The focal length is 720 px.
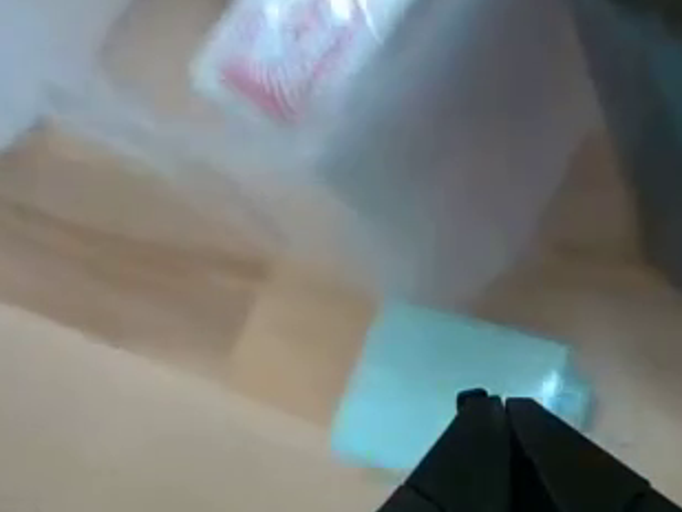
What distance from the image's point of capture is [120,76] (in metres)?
0.225

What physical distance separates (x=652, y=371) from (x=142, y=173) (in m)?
0.143

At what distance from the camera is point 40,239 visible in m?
0.211

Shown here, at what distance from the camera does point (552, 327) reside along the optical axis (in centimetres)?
14.7

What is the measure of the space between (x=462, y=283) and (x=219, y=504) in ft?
0.235

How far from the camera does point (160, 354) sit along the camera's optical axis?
7.12 inches

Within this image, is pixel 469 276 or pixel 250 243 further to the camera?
pixel 250 243

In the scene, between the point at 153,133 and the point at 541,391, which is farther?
the point at 153,133

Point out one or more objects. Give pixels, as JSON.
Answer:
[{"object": "pale teal brick", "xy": [449, 393]}]

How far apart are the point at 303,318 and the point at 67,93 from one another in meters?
0.109

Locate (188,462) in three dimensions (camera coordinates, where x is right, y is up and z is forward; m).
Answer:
(-0.034, -0.047, 0.166)

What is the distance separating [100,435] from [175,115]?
0.089 meters

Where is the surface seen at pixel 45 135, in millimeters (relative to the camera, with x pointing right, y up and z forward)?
(-86, 35, 227)

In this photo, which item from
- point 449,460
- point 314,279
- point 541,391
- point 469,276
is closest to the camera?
point 449,460

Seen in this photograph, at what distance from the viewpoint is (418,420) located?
0.447ft

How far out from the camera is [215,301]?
0.181 m

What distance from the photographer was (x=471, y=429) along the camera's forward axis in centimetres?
8.9

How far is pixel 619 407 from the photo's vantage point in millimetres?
135
